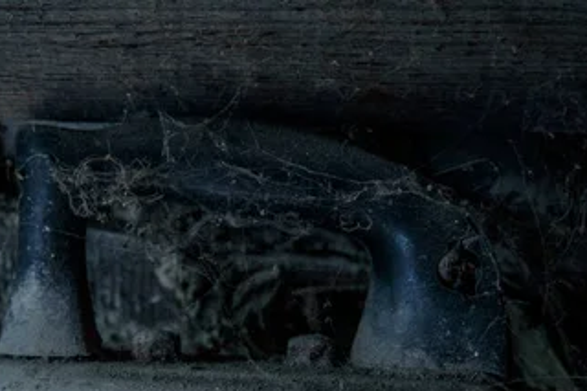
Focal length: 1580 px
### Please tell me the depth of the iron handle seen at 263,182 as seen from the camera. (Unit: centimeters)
47.7 centimeters

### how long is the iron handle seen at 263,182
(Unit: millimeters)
143 millimeters

